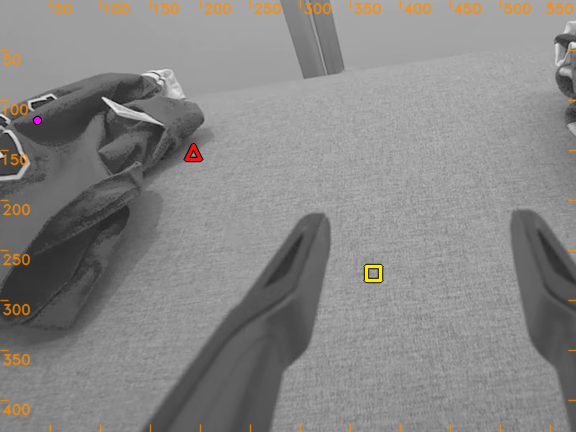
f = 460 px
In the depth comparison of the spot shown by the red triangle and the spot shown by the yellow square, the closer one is the spot shown by the yellow square.
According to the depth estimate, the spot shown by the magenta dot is 357 mm from the camera.
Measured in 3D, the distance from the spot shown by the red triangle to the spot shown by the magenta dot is 104 mm.
